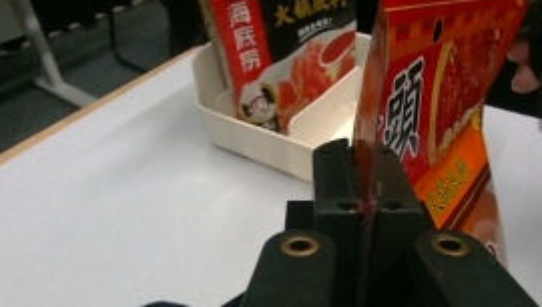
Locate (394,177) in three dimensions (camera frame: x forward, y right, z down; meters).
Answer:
(0.089, 0.026, 0.005)

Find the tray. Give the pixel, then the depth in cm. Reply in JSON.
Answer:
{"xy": [272, 141], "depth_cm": 38.5}

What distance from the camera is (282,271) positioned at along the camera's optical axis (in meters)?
0.065

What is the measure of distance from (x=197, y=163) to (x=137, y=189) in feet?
0.199

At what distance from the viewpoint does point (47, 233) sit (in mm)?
376

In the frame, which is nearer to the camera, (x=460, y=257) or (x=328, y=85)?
(x=460, y=257)

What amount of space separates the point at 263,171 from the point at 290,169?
3.1cm

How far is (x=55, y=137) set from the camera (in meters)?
0.487

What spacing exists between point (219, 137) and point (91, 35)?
2.168 m

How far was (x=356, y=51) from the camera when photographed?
0.437 metres

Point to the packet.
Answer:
[440,81]

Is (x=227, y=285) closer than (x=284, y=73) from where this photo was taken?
Yes

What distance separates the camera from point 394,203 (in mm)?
80

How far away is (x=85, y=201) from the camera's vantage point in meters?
0.404

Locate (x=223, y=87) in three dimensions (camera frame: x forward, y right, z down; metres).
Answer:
(0.443, -0.046, -0.066)

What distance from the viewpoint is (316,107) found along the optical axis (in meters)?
0.402

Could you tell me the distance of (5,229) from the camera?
0.384 m

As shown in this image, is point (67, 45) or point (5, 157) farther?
point (67, 45)

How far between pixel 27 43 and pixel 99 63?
43.5 centimetres
